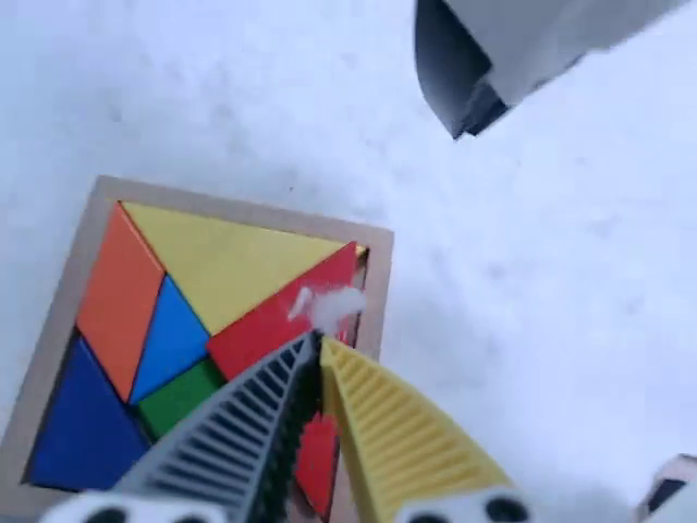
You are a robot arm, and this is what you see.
* **direct distance the spot at column 87, row 80–the red triangle located at column 273, row 328:** 14 centimeters
* **measured depth of the spot at column 664, row 254:** 22 centimeters
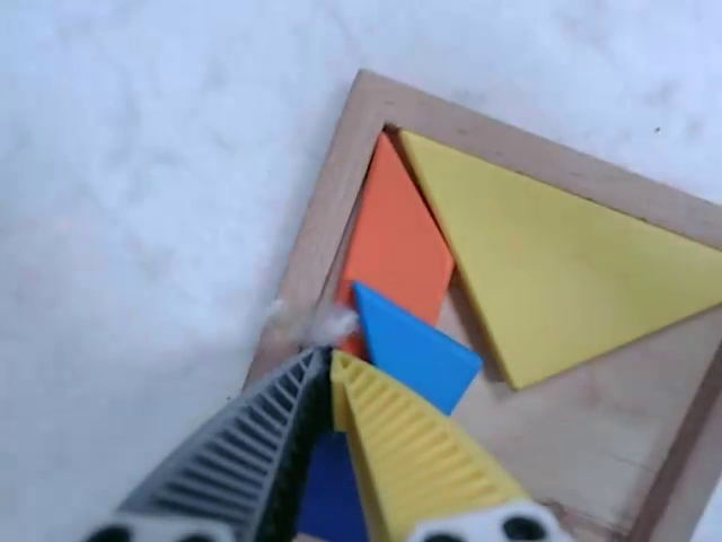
* **direct distance the tray located at column 328, row 192–the spot at column 195, row 111:** 4 centimeters
* **measured depth of the tray located at column 328, row 192:** 12 centimeters
